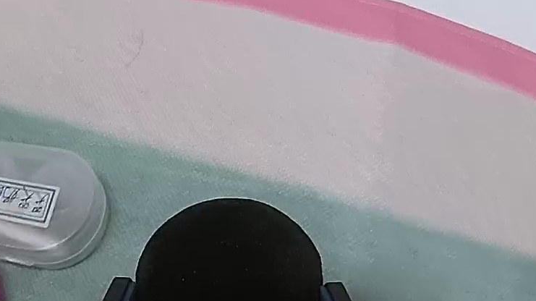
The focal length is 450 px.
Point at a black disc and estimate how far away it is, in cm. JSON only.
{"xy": [226, 277], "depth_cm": 11.6}
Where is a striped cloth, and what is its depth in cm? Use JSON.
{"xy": [464, 179], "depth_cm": 14.7}
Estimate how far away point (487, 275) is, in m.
0.13
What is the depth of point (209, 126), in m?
0.16
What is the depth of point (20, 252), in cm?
12.5
